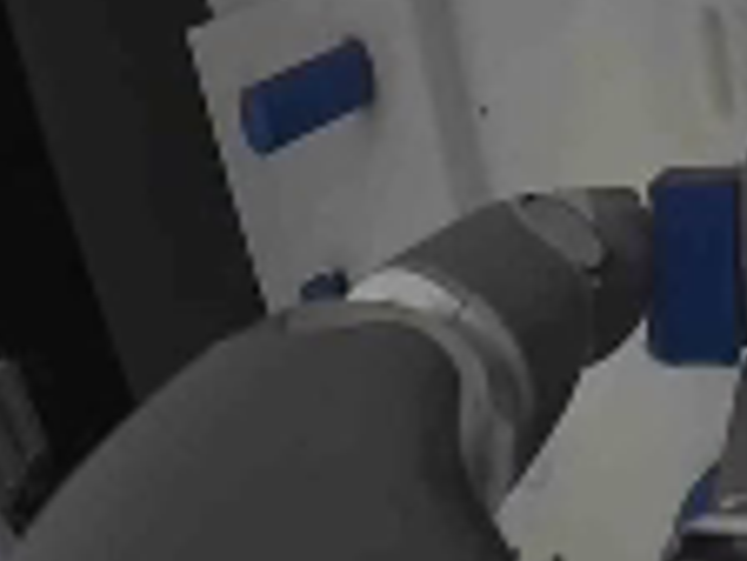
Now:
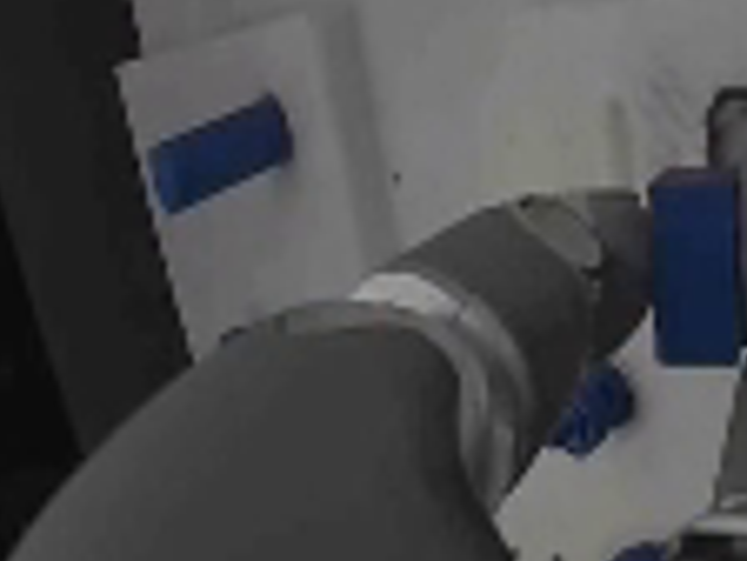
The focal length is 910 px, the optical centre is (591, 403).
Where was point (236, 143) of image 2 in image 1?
[318, 88]
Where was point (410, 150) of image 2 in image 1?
[496, 79]
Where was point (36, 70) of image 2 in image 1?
[98, 49]
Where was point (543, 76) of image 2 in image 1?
out of view
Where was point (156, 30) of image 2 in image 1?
out of view
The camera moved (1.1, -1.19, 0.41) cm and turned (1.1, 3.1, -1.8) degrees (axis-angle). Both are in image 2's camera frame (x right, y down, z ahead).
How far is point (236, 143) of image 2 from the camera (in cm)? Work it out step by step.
Match in image 1: (318, 88)
Lens distortion: too large to triangulate
Estimated depth ≈ 22.3 cm
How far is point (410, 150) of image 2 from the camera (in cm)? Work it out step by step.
Match in image 1: (496, 79)
Lens distortion: too large to triangulate
Estimated depth ≈ 22.3 cm
